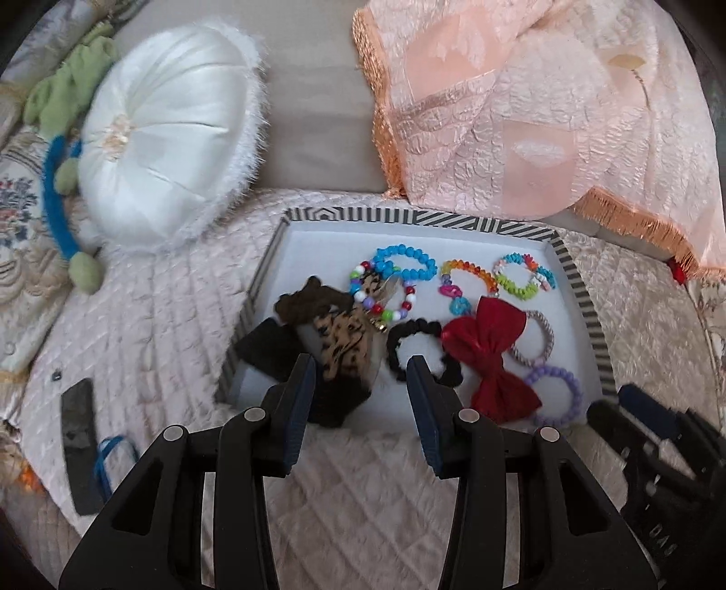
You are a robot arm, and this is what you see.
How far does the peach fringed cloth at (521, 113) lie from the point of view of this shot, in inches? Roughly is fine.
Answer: 10in
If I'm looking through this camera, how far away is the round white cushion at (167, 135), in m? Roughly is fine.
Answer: 0.24m
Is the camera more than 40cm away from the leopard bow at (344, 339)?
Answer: no
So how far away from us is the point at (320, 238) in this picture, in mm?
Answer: 317mm
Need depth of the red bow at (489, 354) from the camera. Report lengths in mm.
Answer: 203mm
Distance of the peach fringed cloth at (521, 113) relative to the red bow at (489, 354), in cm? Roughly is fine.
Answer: 30cm
